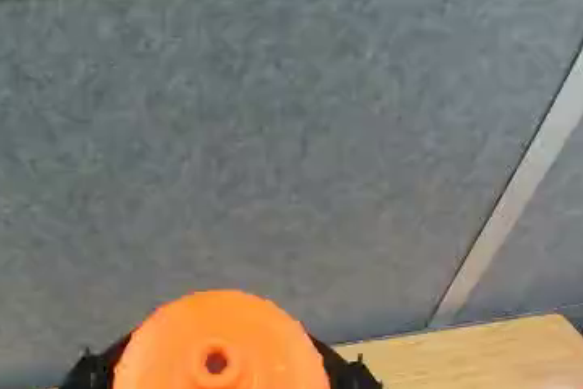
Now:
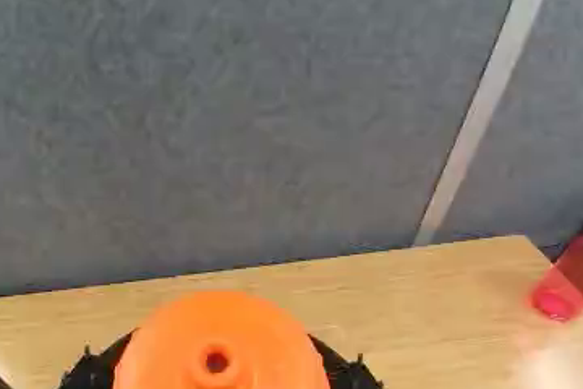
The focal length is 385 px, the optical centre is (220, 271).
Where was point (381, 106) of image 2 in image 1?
[397, 186]
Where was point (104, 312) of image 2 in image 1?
out of view
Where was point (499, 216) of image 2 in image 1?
[532, 292]
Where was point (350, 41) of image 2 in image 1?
[358, 114]
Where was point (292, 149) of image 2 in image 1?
[282, 238]
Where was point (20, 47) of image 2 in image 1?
out of view
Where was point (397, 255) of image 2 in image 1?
[412, 344]
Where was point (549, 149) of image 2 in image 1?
out of view
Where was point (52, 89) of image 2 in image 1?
out of view
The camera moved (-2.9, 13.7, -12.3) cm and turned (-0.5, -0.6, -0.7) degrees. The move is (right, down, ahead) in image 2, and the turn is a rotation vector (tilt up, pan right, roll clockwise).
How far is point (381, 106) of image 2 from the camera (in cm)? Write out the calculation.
Match in image 1: (397, 186)
Lens distortion: small
Corrected for the turn = (397, 186) rotated by (0.5, 0.6, 0.7) degrees = (403, 184)
Parallax in y = 184 - 106 = 78 px
Pixels from centre = 184 - 271 = -87 px
Depth = (focal length × move down - pixels from centre × move ahead) / parallax = (385 × 13.7 - (-87) × (-12.3)) / 78 = (5274.5 - 1070.1) / 78 = 4204.4 / 78 = 53.9 cm
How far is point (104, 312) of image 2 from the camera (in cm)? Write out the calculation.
Match in image 1: out of view, so can't triangulate
Depth ≈ 64.1 cm
